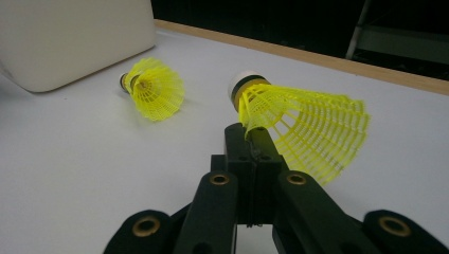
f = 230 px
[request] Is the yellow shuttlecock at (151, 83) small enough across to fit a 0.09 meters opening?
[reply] yes
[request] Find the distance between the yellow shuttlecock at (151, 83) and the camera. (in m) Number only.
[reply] 0.297
